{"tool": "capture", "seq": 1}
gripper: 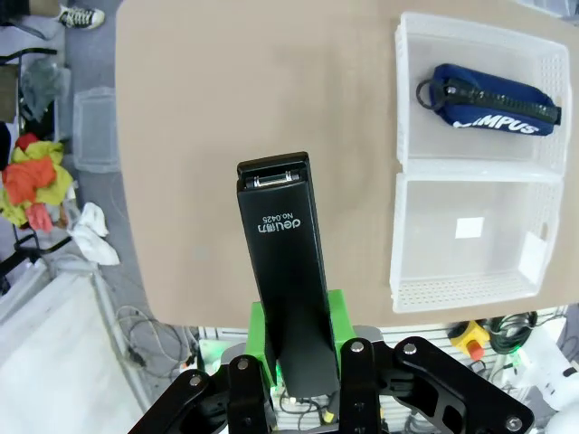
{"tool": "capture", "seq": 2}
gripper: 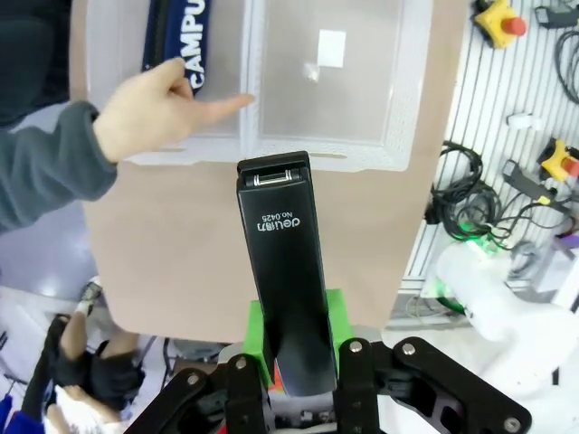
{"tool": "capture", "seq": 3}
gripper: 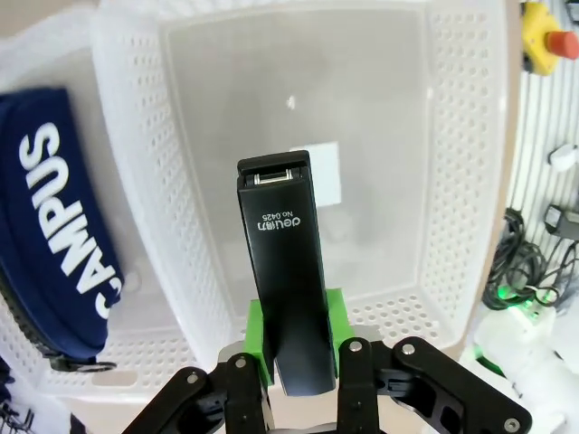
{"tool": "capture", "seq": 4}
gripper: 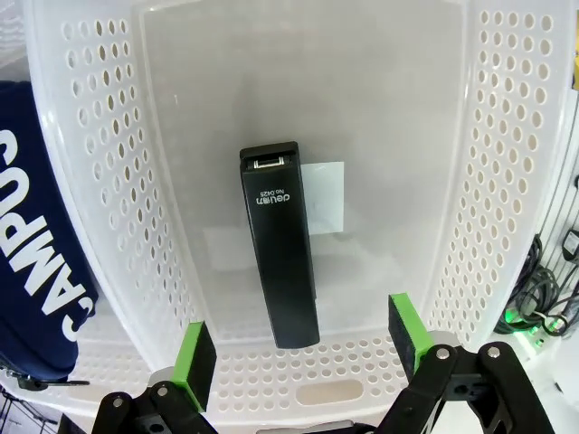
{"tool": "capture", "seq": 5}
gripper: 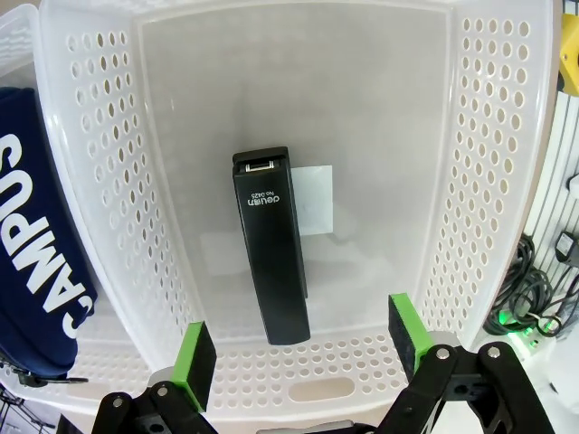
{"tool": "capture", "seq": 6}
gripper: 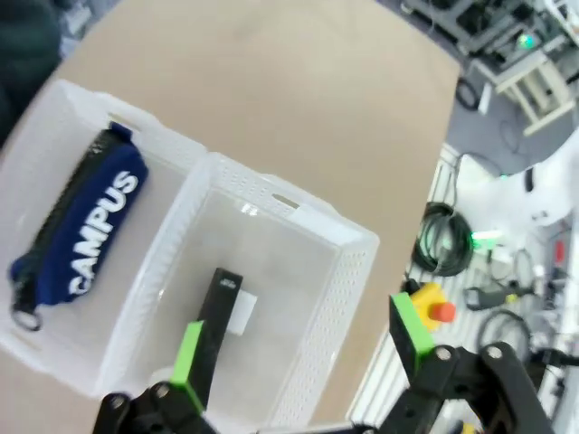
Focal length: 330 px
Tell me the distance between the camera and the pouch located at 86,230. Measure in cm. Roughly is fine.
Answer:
29
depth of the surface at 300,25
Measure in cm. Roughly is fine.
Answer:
48
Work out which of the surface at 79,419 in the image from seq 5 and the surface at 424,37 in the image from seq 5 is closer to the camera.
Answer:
surface at 424,37 in the image from seq 5
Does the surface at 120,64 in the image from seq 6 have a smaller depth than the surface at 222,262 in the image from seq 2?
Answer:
yes
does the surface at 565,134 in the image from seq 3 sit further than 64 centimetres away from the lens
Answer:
no
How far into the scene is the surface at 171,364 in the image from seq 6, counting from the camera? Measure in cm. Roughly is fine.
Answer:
35
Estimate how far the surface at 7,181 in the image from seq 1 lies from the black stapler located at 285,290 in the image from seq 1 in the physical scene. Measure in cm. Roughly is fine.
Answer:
162
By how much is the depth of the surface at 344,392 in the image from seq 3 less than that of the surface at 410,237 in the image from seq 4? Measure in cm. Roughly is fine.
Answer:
14
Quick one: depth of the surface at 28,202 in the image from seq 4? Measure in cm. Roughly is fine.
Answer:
15
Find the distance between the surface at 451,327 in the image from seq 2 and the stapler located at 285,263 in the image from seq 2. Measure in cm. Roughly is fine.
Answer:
217
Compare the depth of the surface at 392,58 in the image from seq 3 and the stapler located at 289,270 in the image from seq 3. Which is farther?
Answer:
surface at 392,58 in the image from seq 3
